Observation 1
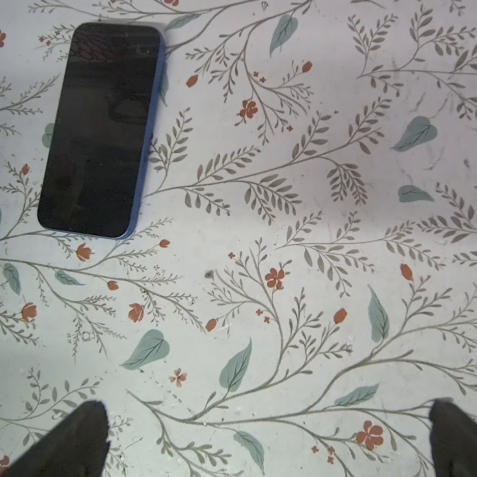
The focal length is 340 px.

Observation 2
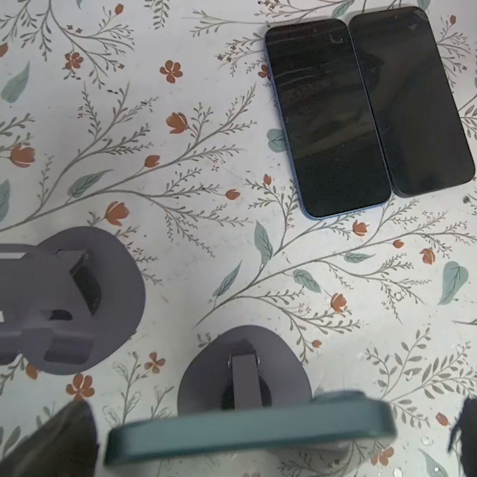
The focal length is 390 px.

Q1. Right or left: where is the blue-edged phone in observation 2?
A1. right

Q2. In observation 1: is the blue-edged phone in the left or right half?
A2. left

